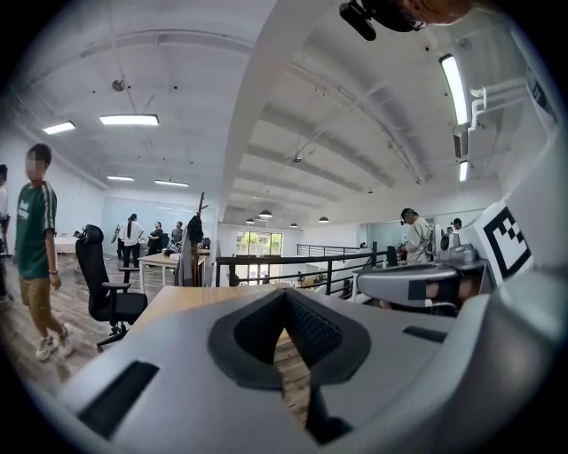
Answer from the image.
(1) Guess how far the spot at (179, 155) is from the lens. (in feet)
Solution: 11.0 feet.
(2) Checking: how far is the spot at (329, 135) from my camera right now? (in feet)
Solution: 8.7 feet.
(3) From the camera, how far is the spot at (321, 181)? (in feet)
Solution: 16.9 feet.
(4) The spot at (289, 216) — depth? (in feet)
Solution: 23.5 feet.
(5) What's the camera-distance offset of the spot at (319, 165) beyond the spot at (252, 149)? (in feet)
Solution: 2.5 feet.
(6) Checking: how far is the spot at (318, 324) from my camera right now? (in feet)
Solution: 0.2 feet.
